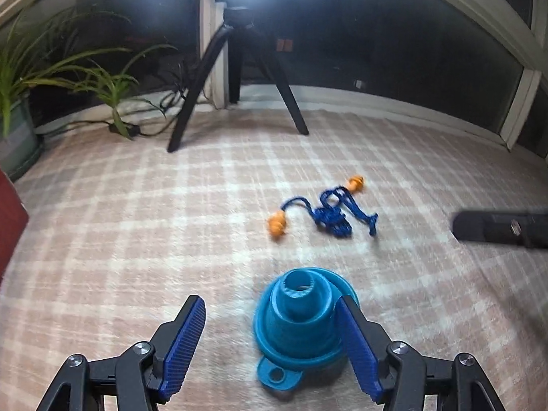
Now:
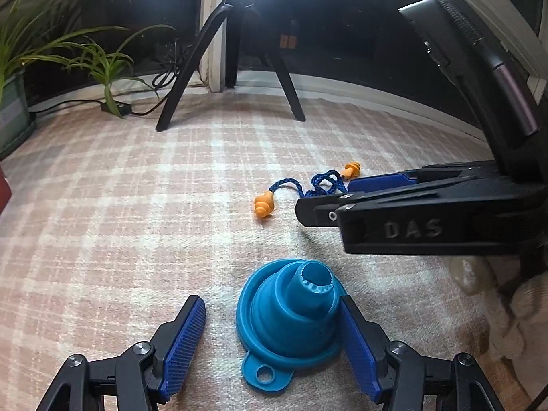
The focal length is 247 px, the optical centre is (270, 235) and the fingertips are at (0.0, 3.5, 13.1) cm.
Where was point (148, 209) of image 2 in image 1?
[170, 232]
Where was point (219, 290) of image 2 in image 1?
[243, 304]
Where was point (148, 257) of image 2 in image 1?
[175, 277]
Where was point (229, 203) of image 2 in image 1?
[245, 223]
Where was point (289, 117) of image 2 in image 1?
[293, 131]
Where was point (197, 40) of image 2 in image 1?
[202, 63]
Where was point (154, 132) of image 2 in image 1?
[166, 154]
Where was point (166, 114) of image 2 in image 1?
[177, 136]
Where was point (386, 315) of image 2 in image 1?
[390, 318]
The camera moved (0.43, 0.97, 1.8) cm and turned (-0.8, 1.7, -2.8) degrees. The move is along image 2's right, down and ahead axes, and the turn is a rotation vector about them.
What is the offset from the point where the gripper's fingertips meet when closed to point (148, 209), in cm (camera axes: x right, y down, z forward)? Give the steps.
Match in image 1: (170, 232)
Lens distortion: too large to triangulate
Depth ≈ 16.3 cm
Right of the camera ≈ -8.8 cm
Down from the camera ≈ -1.9 cm
From the fingertips = (right, down, depth) − fingertips = (-8.8, -1.9, 16.3) − (0.0, 3.5, 13.1) = (-8.8, -5.4, 3.2) cm
Between the fingers? no
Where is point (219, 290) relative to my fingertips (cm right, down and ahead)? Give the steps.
Match in image 1: (243, 304)
Lens distortion: too large to triangulate
Depth ≈ 13.2 cm
Right of the camera = (x − centre x) × depth ÷ focal length = (219 − 270) × 13.2 ÷ 247 = -2.7 cm
Down from the camera = (y − centre y) × depth ÷ focal length = (290 − 235) × 13.2 ÷ 247 = 2.9 cm
From the fingertips = (right, down, depth) − fingertips = (-2.7, 2.9, 13.2) − (0.0, 3.5, 13.1) = (-2.7, -0.6, 0.1) cm
Between the fingers? maybe
